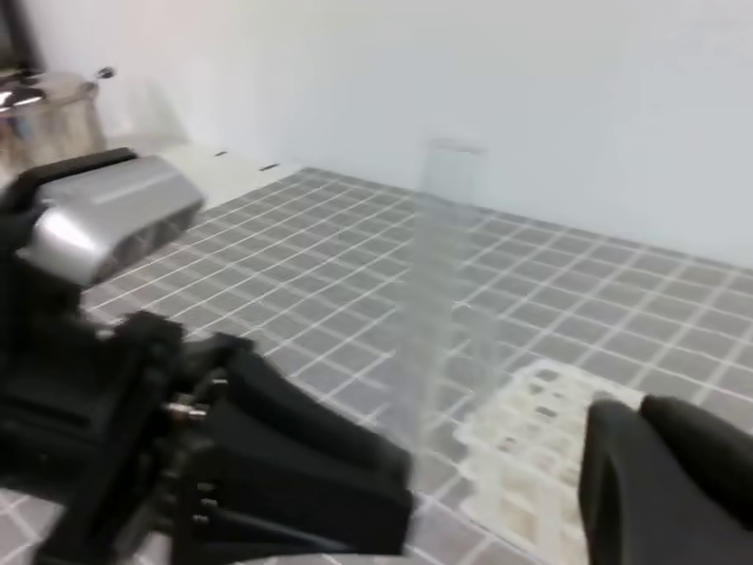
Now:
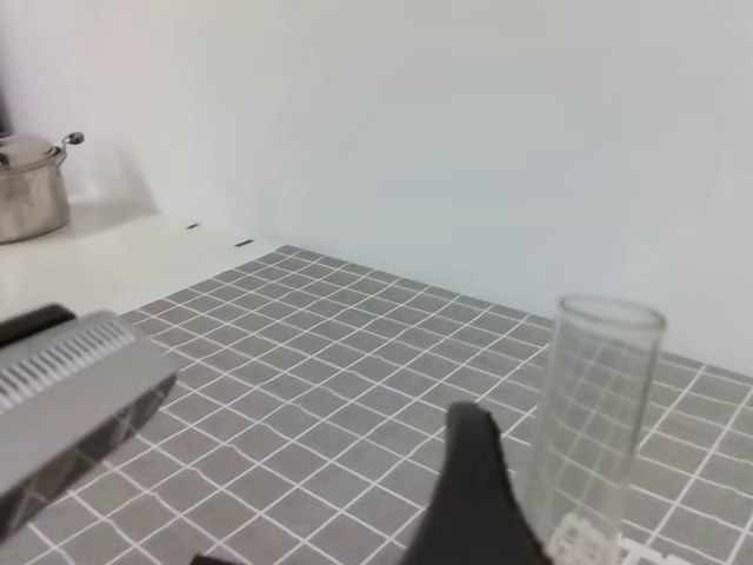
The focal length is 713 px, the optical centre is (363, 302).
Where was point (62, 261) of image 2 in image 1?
hidden
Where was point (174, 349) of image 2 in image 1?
[209, 255]
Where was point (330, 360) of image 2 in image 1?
[349, 261]
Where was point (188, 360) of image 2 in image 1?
[222, 265]
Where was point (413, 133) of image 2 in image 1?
[423, 50]
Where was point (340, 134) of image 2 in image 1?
[355, 55]
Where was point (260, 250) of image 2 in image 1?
[284, 172]
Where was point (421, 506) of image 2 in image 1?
[426, 370]
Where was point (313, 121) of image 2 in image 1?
[330, 44]
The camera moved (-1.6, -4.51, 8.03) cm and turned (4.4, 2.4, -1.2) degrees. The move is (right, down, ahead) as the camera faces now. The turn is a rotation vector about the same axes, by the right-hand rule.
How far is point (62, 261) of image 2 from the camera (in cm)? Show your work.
Match in image 1: hidden, so can't triangulate
Depth by eye ≈ 110.4 cm
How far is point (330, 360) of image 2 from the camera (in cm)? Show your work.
Match in image 1: (349, 261)
Lens distortion: small
Without the rotation = (349, 261) rotated by (-4.4, -2.4, 1.2) degrees = (319, 315)
Disparity in y = 315 − 360 = -45 px
Pixels from centre = 315 − 302 = 13 px
Depth = (focal length × move down − pixels from centre × move ahead) / disparity = (713 × (-4.51) − 13 × 8.03) / (-45) = (-3215.63 − 104.39) / (-45) = -3320.02 / (-45) = 73.8 cm
